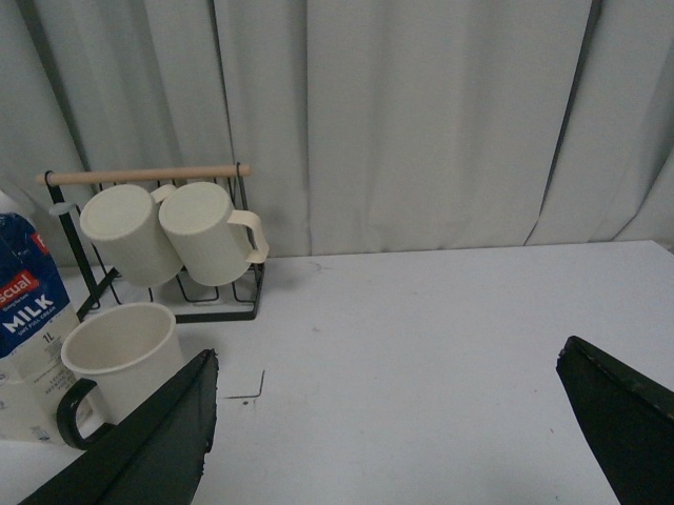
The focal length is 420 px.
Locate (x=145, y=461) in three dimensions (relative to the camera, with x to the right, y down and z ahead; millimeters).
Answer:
(-32, 34, 68)

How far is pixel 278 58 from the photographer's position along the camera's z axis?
0.47m

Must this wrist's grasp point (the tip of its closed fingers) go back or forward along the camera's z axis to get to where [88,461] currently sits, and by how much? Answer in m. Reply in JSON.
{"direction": "back", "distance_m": 0.035}

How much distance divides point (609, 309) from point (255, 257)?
446 mm

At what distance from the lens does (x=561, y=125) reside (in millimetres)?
541

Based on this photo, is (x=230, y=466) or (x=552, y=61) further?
(x=552, y=61)

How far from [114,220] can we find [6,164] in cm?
23.8

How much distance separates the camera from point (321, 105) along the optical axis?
0.50 m

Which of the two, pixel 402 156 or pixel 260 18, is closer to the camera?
pixel 260 18

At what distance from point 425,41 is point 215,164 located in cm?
29.2

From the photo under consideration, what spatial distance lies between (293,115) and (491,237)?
354 millimetres

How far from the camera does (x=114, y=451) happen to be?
0.07 m

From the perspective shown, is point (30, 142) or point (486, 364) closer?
point (486, 364)

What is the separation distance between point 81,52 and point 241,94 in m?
0.18

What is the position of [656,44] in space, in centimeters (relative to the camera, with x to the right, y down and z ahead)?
(36.2, -24.2, 47.3)

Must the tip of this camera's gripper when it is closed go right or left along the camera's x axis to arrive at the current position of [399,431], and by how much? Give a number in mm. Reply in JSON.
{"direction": "right", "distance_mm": 49}

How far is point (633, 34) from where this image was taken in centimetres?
46.6

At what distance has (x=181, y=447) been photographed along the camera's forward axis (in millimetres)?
80

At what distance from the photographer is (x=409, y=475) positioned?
0.34 meters

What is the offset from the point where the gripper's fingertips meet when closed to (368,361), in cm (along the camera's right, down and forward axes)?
(2.6, 9.1, 35.9)

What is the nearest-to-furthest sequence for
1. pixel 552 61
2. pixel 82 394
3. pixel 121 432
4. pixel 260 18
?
pixel 121 432
pixel 82 394
pixel 260 18
pixel 552 61

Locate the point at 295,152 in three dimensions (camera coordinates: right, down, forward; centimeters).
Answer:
(-5.4, -13.6, 53.8)

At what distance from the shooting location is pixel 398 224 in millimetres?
623

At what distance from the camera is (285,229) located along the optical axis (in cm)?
61.9

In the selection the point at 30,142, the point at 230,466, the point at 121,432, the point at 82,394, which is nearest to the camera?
the point at 121,432

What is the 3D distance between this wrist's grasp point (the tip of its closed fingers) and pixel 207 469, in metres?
0.32

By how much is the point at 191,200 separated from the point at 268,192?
0.15m
